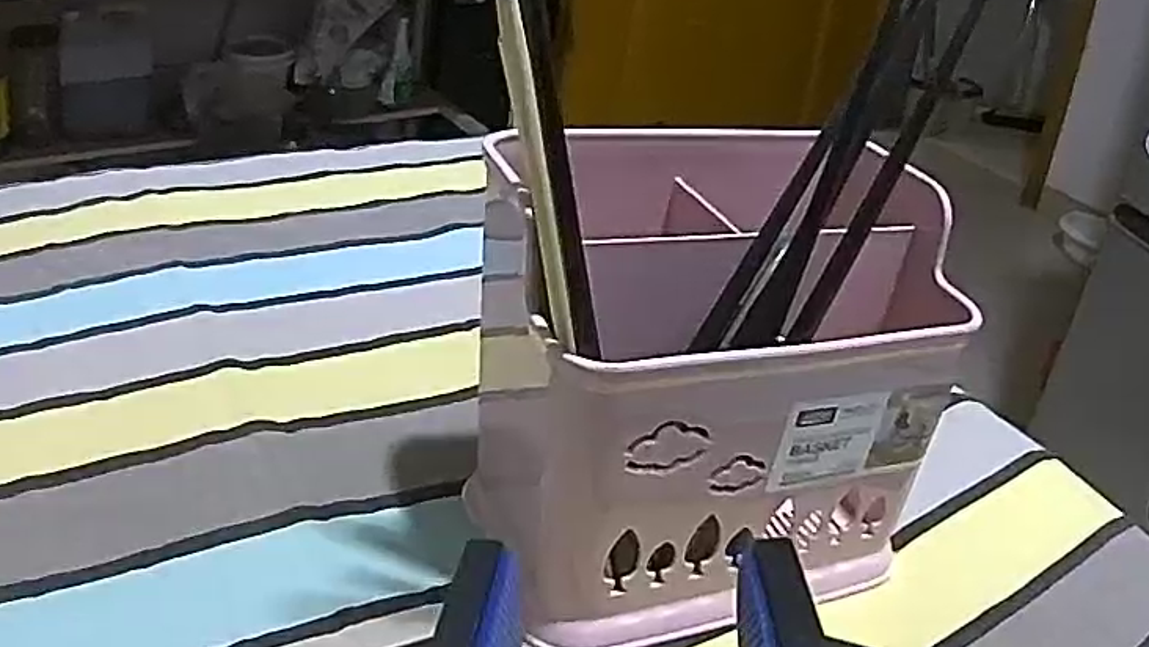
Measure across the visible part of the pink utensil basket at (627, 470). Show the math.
Actual size ≈ 17.2 cm
Opposite edges: (723, 132), (723, 624)
Size in the image = 624 - 132 = 492 px
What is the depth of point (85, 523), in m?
0.30
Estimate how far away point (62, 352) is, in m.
0.38
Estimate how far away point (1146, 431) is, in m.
1.11
